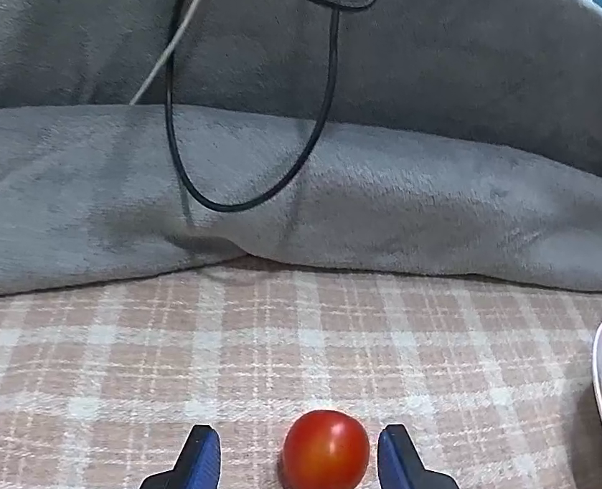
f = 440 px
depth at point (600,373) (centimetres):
18.8
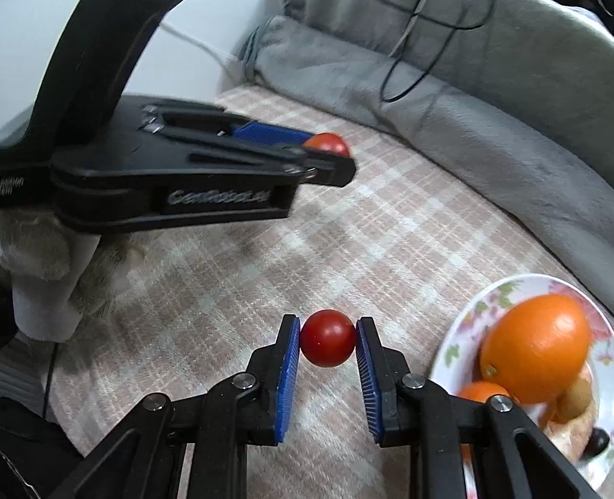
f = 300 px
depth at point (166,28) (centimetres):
25.9
